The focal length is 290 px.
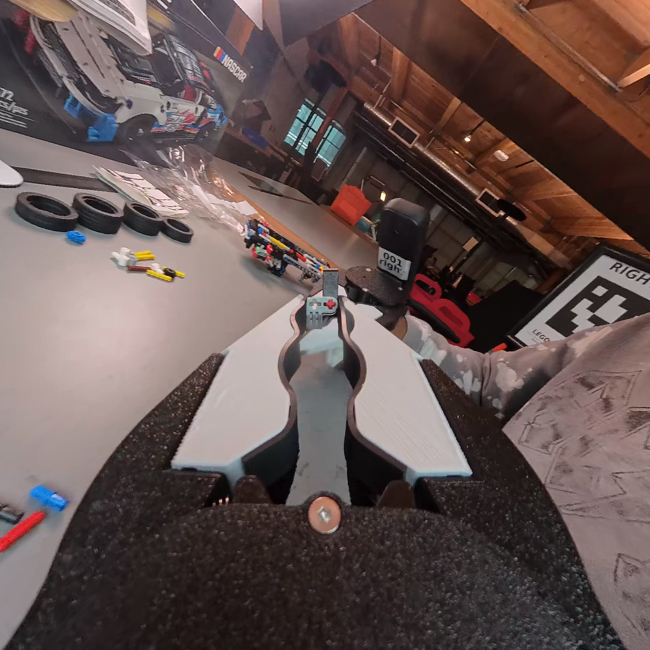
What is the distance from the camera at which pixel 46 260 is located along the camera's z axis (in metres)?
0.24

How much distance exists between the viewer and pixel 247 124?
10.472 ft

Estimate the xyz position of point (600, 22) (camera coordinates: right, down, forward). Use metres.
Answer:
(2.576, -2.828, 2.749)

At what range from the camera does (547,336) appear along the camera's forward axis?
28.50 inches

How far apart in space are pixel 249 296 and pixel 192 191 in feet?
0.90

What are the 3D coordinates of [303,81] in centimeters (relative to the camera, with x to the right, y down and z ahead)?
(-34.0, -387.6, 463.8)

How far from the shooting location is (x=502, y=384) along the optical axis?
42.0 centimetres

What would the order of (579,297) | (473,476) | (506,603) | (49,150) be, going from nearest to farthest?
(506,603)
(473,476)
(49,150)
(579,297)

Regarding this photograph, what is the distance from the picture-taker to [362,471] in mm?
74

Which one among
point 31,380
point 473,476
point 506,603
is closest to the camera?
point 506,603

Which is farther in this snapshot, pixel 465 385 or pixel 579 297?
pixel 579 297

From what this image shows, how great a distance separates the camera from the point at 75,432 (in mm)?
157

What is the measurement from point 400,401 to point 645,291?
2.805 feet

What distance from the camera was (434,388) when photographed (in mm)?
84

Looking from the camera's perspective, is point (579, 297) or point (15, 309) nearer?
point (15, 309)

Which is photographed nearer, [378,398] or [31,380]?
[378,398]

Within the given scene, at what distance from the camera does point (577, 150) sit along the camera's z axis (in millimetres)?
3189

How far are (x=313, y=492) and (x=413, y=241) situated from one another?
236mm

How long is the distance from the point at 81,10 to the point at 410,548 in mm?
486

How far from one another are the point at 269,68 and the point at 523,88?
149.28 inches

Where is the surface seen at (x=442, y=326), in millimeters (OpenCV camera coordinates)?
(396, 6, 969)

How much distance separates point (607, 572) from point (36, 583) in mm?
316

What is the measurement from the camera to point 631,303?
62.8 centimetres
